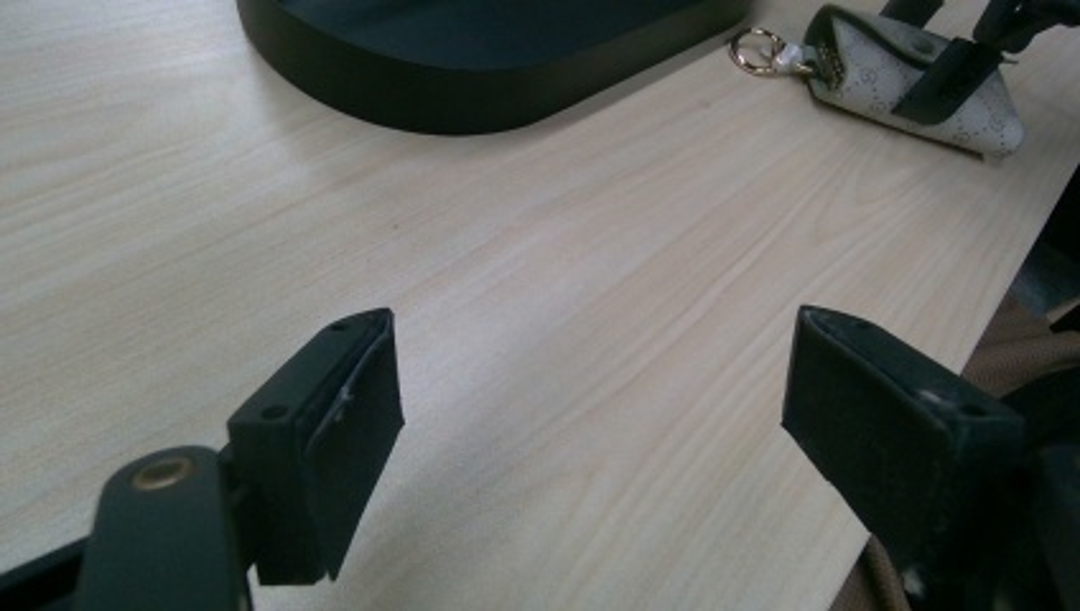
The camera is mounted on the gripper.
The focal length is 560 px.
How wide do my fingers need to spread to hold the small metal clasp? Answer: About 37mm.
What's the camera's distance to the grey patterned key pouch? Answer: About 269mm.
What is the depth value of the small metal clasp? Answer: About 282mm.
